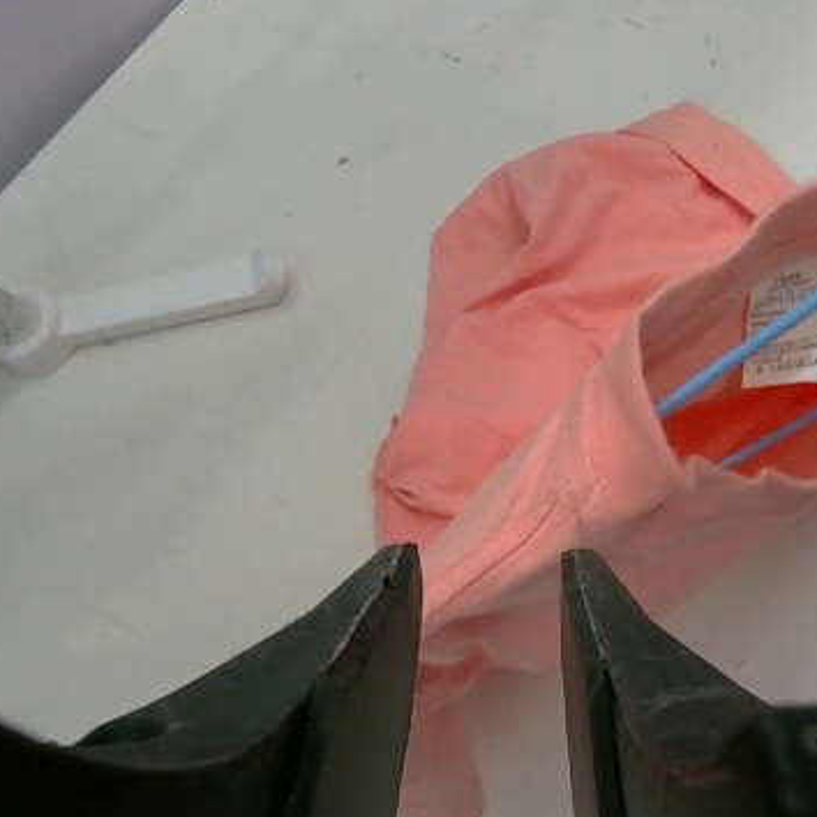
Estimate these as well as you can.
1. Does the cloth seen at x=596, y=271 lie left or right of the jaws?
right
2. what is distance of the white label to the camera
25.1 cm
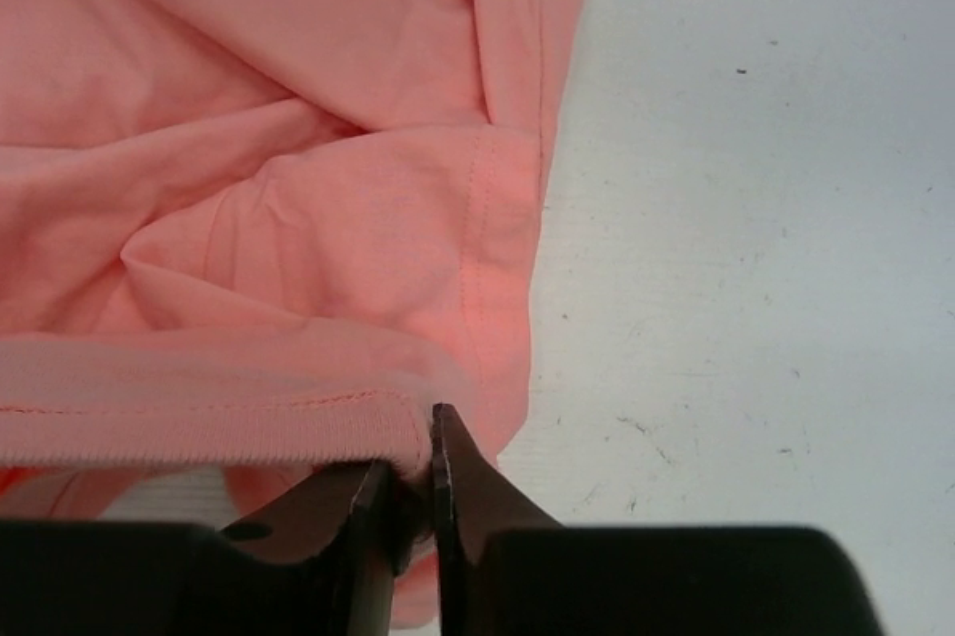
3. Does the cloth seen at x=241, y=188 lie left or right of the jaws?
left
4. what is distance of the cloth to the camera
21.1 cm
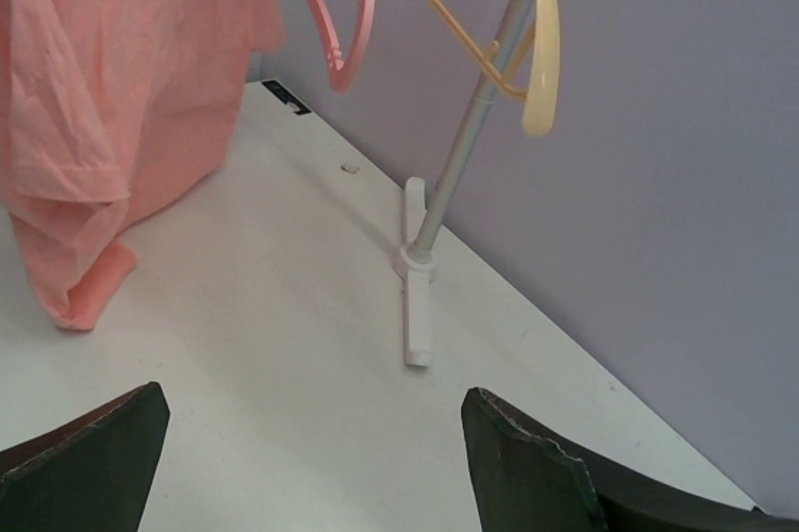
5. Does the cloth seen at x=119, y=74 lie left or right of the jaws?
left
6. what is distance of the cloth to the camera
46.2 cm
